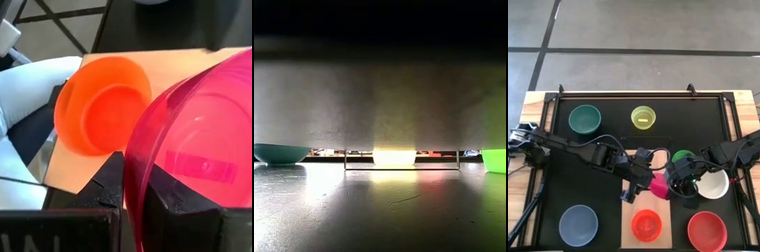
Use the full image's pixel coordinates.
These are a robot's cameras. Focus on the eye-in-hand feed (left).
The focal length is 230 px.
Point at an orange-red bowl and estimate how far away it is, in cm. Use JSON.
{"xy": [99, 105], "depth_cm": 29.6}
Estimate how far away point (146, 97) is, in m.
0.267
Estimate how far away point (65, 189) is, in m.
0.281
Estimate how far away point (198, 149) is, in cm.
13.4
